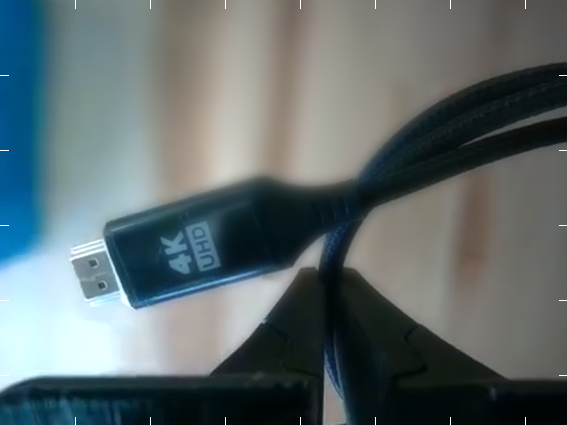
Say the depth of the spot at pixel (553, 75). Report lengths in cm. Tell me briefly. About 8.4 centimetres.
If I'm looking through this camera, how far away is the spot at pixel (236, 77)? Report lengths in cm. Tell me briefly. It's 23.3 centimetres away.
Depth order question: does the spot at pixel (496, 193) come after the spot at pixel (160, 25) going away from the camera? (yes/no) no
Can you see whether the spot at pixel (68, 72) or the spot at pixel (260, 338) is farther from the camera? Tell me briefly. It's the spot at pixel (68, 72).
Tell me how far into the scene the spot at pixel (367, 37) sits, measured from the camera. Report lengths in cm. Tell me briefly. It's roughly 21.5 centimetres from the lens.
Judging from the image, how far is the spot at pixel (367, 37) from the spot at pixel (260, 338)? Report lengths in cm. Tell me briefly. Best guess: 18.9 centimetres.
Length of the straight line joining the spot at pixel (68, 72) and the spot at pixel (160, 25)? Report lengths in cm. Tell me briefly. 6.6 centimetres
